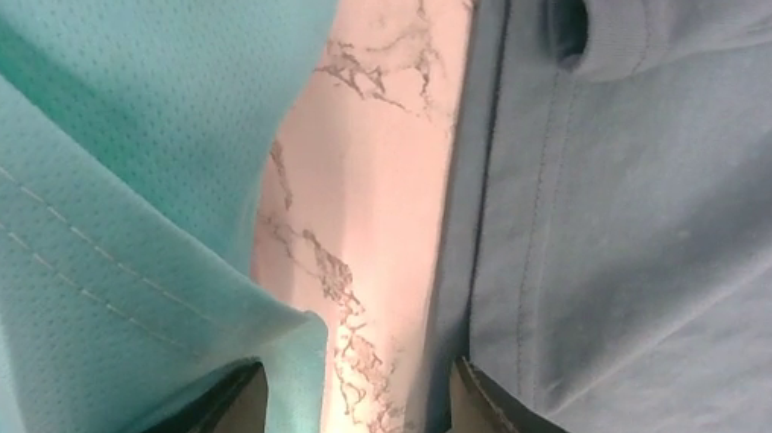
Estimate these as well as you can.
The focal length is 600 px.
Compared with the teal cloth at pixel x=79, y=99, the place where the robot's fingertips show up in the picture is lower.
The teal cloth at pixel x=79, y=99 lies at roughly 0.11 m from the camera.
